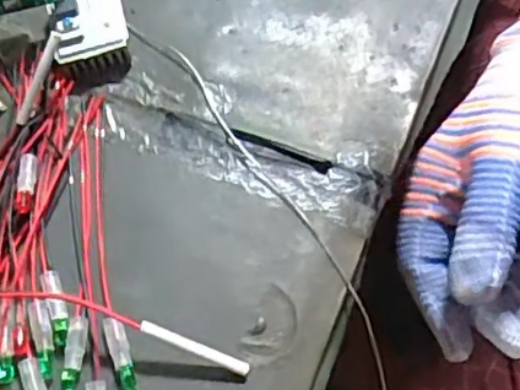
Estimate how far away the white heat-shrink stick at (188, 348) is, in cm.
24.2
